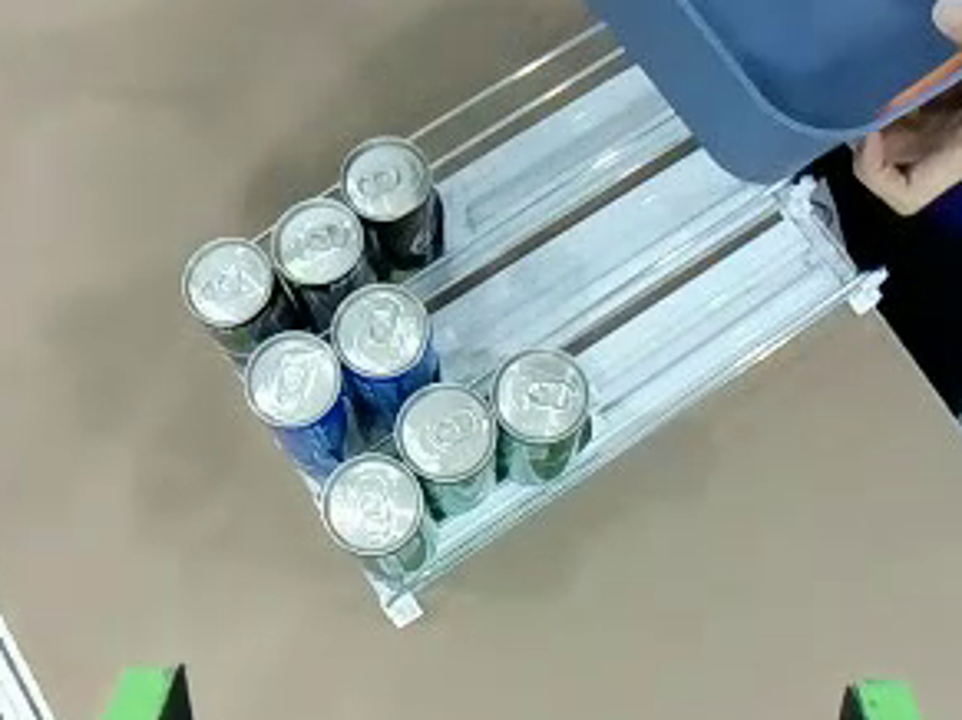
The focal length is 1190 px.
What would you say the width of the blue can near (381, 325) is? Somewhere near 4.5 centimetres.
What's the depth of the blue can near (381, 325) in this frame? Its depth is about 62.1 centimetres.
